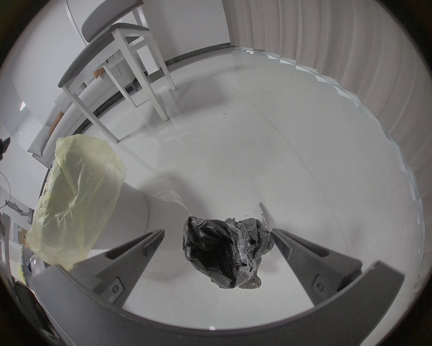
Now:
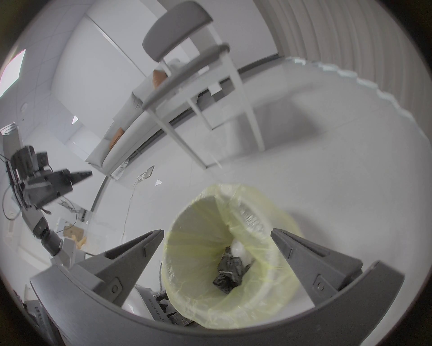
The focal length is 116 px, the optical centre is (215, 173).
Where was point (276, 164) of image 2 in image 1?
[172, 130]
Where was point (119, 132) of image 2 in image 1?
[59, 116]
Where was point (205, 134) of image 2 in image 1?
[129, 112]
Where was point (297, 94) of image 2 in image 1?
[224, 72]
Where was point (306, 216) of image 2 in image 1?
[186, 178]
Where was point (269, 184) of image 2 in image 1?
[159, 149]
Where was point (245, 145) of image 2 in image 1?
[154, 118]
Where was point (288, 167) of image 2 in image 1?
[182, 132]
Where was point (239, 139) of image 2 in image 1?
[152, 113]
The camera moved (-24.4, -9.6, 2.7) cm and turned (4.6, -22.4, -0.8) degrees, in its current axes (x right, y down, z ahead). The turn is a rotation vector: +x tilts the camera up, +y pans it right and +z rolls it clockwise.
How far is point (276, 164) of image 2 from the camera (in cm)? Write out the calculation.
Match in image 1: (172, 130)
Lens distortion: too large to triangulate
Depth by eye ~ 45.2 cm
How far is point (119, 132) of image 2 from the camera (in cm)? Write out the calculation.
Match in image 1: (59, 116)
Lens distortion: too large to triangulate
Depth by eye ~ 176.9 cm
